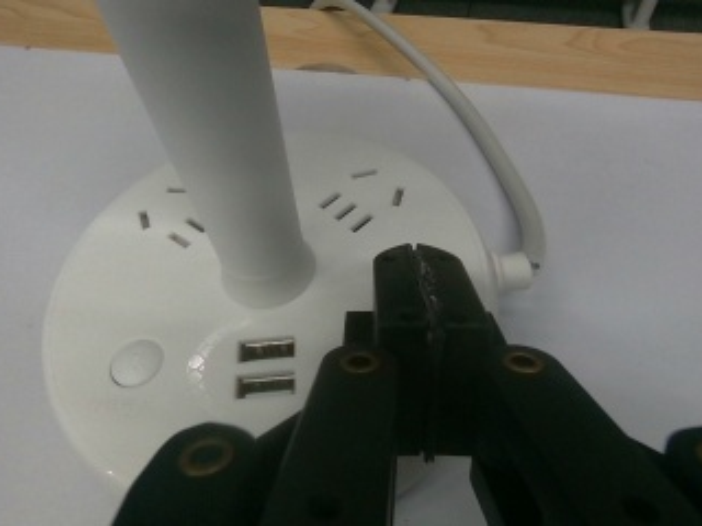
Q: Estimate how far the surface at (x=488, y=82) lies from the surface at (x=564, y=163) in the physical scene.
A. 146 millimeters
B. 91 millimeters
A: B
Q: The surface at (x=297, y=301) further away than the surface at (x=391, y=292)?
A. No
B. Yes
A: B
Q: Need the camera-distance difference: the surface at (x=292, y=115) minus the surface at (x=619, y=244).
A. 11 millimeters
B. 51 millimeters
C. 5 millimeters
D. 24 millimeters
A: B
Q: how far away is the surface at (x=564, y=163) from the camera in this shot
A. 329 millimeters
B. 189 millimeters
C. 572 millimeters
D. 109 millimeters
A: B
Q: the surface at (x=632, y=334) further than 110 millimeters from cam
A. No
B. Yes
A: B
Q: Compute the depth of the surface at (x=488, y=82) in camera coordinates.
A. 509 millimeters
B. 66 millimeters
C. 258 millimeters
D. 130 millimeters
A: C
